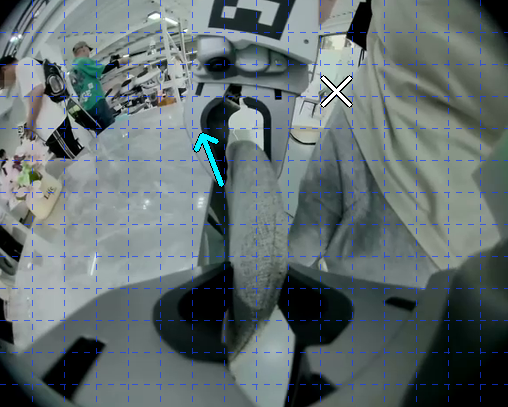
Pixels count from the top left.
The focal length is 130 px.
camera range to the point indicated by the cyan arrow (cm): 13.8
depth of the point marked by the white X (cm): 199.7
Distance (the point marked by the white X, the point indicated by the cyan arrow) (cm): 345.4
